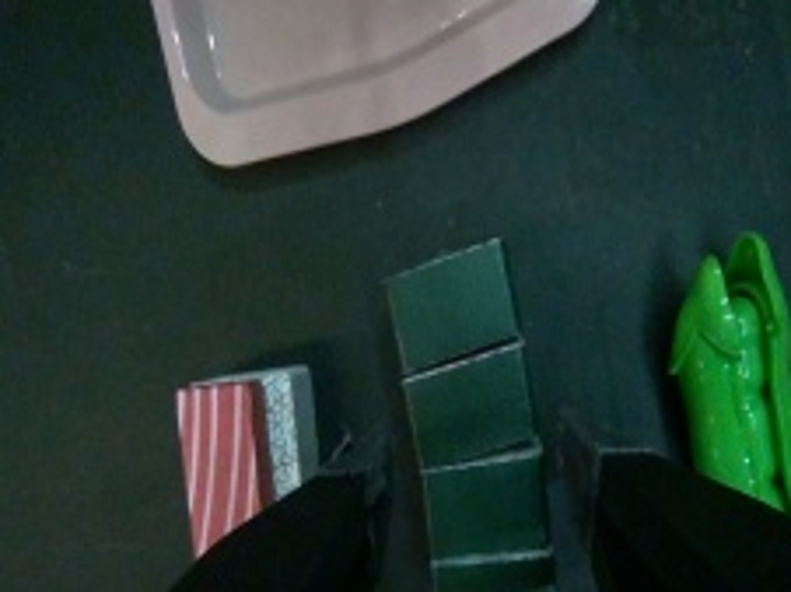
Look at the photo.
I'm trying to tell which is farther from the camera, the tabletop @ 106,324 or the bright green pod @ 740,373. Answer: tabletop
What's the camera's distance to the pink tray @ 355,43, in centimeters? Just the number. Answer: 18.3
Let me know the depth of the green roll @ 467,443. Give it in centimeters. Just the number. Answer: 16.1
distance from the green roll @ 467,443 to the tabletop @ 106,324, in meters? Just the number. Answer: 0.139
